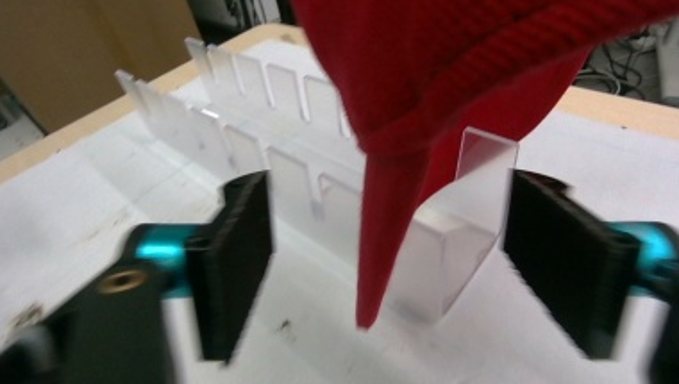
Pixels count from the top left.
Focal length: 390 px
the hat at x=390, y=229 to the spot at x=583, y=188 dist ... 202 mm
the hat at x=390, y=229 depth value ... 88 mm
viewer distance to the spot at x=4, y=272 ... 262 mm
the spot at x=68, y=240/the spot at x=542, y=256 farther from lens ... the spot at x=68, y=240
